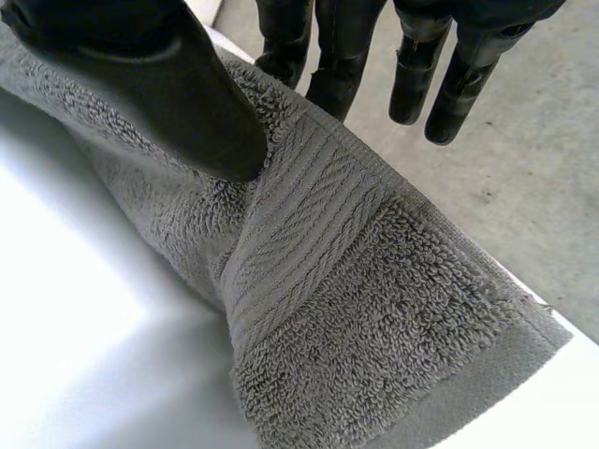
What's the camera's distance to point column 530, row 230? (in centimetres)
59.0 cm.
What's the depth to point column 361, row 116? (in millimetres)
741 mm.
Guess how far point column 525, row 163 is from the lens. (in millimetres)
585 mm.
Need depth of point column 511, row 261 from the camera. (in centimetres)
61.1 cm.
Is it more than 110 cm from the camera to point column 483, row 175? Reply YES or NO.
NO.
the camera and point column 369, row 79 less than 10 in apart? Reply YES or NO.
NO.
